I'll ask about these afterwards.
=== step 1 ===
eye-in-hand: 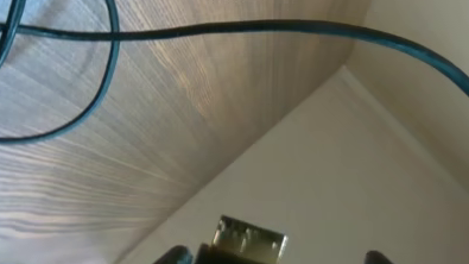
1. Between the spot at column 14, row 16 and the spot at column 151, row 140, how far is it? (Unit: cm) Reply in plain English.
Between the spot at column 151, row 140 and the spot at column 14, row 16, the distance is 31.3 cm.
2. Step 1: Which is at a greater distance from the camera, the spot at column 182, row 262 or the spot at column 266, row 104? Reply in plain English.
Given the spot at column 182, row 262 and the spot at column 266, row 104, the farther one from the lens is the spot at column 266, row 104.
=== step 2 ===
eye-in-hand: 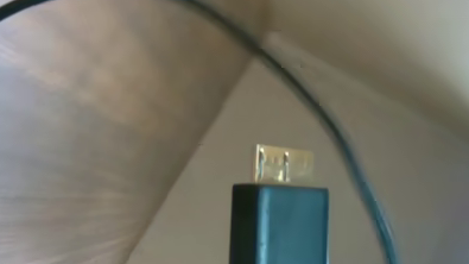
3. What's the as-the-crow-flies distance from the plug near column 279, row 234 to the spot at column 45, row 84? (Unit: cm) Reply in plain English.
Between the plug near column 279, row 234 and the spot at column 45, row 84, the distance is 37.3 cm.
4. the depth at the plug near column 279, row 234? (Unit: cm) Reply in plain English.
The distance between the lens and the plug near column 279, row 234 is 7.2 cm.
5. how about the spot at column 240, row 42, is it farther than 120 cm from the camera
No
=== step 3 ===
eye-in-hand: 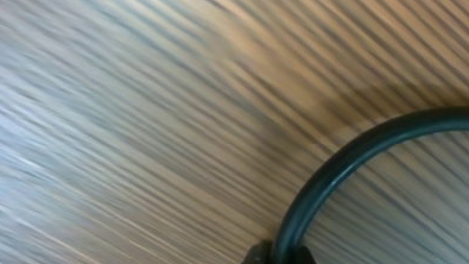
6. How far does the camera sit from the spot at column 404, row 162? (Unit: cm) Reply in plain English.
Seen from the camera, the spot at column 404, row 162 lies at a depth of 8.9 cm.
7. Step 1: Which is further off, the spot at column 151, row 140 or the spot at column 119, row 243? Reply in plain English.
Of the pair the spot at column 151, row 140 and the spot at column 119, row 243, the one farther out is the spot at column 119, row 243.
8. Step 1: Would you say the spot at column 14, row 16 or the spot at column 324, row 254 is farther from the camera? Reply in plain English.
Ranking the spot at column 14, row 16 and the spot at column 324, row 254 by depth, the farther comes out as the spot at column 324, row 254.
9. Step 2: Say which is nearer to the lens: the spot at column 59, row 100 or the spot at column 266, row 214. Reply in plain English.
Checking the spot at column 59, row 100 against the spot at column 266, row 214, the one with less depth is the spot at column 266, row 214.
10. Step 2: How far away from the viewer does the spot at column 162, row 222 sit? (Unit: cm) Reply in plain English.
The z-distance from the camera to the spot at column 162, row 222 is 97.6 cm.
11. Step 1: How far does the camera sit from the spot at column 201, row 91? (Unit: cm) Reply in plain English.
The camera's distance to the spot at column 201, row 91 comes out to 51.9 cm.
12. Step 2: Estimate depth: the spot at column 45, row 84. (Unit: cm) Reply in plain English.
The z-distance from the camera to the spot at column 45, row 84 is 38.9 cm.
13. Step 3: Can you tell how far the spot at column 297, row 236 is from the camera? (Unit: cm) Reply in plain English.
Looking through the camera, the spot at column 297, row 236 is about 8.8 cm away.
